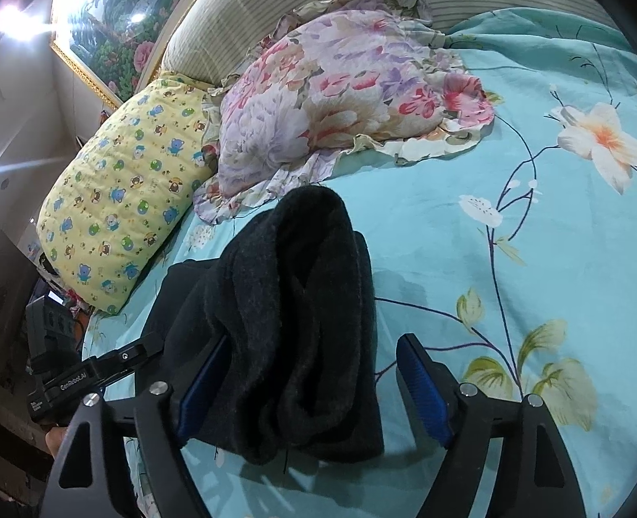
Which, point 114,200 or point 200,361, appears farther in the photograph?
point 114,200

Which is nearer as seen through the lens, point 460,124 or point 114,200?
point 460,124

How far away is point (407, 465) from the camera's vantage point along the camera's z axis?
0.314 feet

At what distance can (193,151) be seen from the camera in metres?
0.430

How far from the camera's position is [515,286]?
0.111 metres

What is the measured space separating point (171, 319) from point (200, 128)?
41.3 cm

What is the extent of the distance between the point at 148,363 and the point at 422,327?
0.216m

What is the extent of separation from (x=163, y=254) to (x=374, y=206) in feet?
1.463

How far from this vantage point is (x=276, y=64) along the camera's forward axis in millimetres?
286

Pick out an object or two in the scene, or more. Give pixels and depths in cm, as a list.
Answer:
- pants [299, 327]: 9.2 cm

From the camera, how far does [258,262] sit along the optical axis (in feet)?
0.308

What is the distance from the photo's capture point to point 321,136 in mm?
282

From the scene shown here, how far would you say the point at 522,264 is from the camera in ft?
0.377

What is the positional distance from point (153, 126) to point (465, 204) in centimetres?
55.9

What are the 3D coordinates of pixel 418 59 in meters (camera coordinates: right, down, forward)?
(0.112, -0.223, 0.208)

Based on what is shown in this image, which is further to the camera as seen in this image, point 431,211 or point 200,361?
point 431,211

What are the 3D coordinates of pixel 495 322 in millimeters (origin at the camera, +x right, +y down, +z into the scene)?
(94, 33, 111)

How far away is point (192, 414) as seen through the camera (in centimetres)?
6.4
